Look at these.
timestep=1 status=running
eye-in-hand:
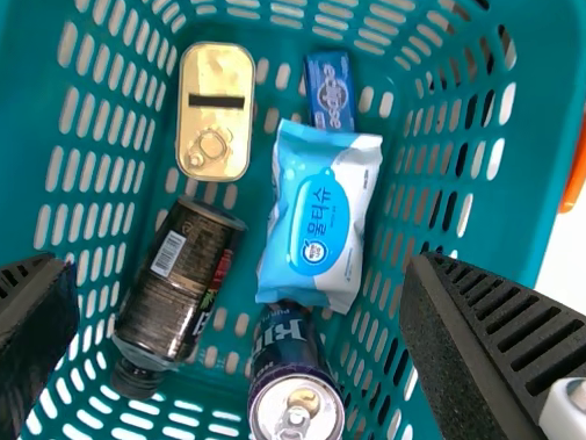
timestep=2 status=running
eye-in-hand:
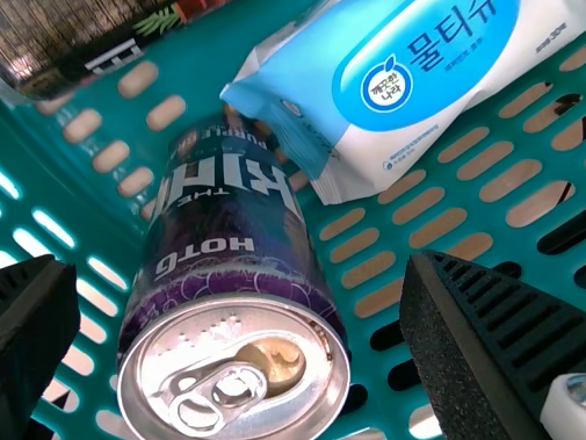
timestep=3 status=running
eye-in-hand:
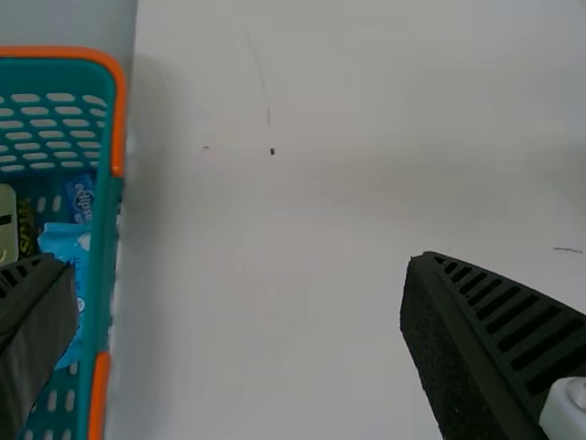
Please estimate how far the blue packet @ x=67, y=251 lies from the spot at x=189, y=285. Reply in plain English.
Best guess: 17.0cm.

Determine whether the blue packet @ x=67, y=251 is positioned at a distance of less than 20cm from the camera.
no

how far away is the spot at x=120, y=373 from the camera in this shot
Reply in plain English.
Around 32.6cm.

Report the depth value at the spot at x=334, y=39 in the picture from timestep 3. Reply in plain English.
I'd say 43.9cm.

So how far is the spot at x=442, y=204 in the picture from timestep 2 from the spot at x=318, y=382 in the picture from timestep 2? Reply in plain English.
I get 11.4cm.

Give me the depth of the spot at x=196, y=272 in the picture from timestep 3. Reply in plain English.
Looks like 35.5cm.

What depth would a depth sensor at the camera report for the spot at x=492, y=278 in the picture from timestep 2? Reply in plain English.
I'd estimate 10.1cm.

